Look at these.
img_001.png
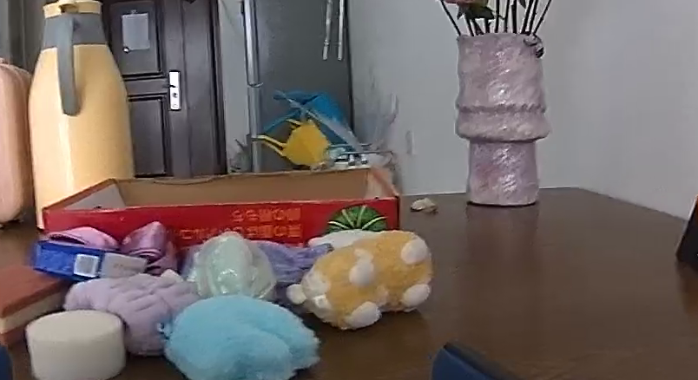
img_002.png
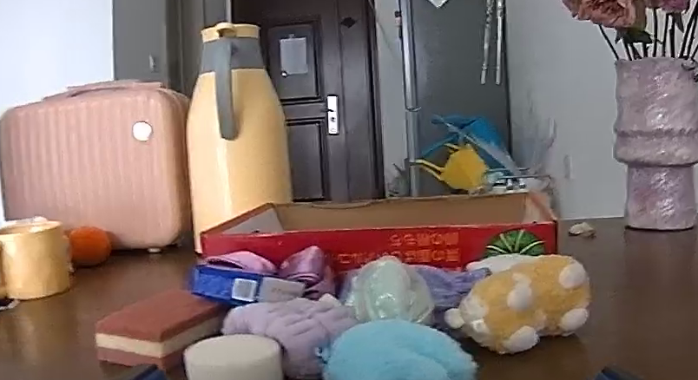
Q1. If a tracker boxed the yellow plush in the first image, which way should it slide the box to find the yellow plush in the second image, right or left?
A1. Right.

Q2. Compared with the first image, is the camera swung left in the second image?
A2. Yes.

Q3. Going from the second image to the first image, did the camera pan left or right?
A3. Right.

